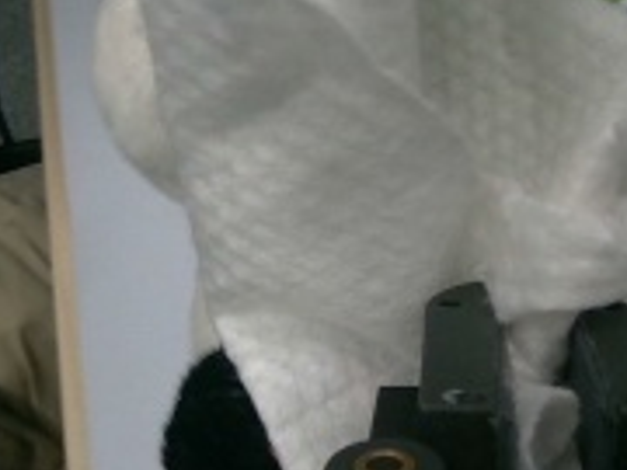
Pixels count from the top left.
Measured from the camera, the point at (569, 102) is 99 mm away.
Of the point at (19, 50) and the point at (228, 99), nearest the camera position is the point at (228, 99).
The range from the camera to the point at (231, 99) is 94 mm.
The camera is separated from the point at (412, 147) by 95 mm.
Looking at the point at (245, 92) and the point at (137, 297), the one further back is the point at (137, 297).
